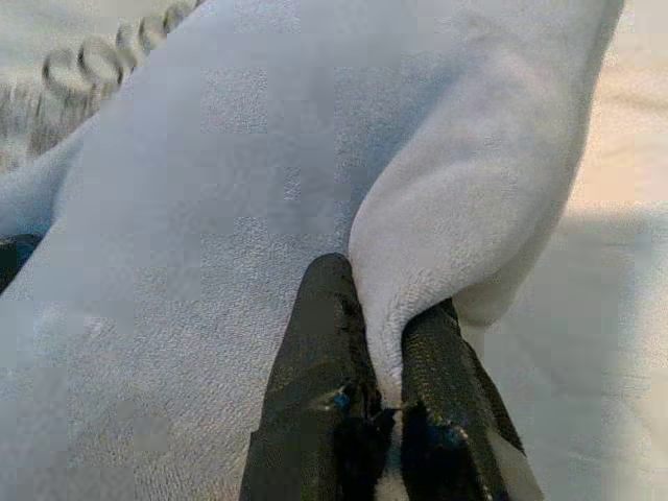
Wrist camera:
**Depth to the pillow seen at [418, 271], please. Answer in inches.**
About 3 inches from the camera.

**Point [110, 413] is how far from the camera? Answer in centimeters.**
Approximately 8 centimeters.

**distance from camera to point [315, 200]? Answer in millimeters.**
About 104 millimeters from the camera.

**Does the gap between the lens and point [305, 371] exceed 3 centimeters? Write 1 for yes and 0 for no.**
1

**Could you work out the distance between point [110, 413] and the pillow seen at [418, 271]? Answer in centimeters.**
I'd say 6 centimeters.

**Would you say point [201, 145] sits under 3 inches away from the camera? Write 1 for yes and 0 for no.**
0

